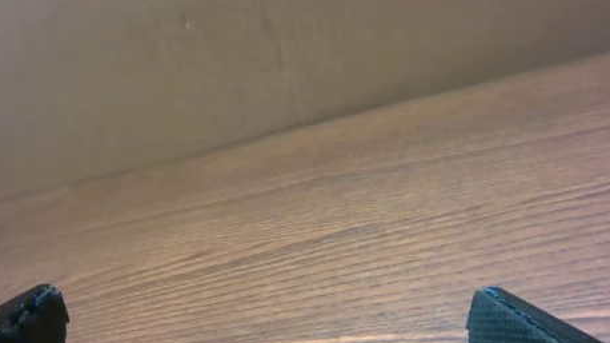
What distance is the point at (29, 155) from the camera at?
69.1cm

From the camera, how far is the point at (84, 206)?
63.6cm

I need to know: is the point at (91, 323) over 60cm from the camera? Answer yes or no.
no

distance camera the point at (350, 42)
56.9cm

